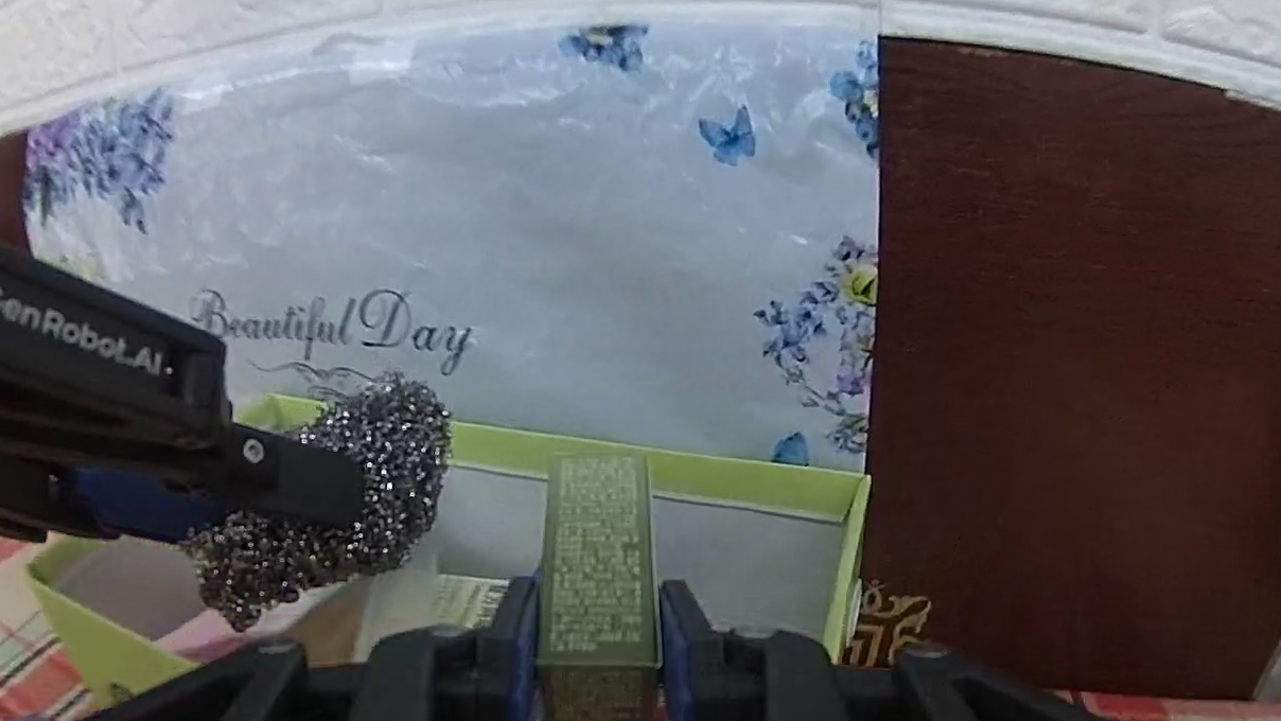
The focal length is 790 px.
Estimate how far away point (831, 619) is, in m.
0.205
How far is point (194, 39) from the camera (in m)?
0.337
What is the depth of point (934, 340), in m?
0.251
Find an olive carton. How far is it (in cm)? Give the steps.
Position in the image: (597, 567)
Endpoints: (538, 589), (657, 589)
Size in pixels = 657 − 538 = 119 px
True size ≈ 2.0 cm
Depth = focal length × true size / size in pixels = 790 × 2.0 / 119 = 13.3 cm
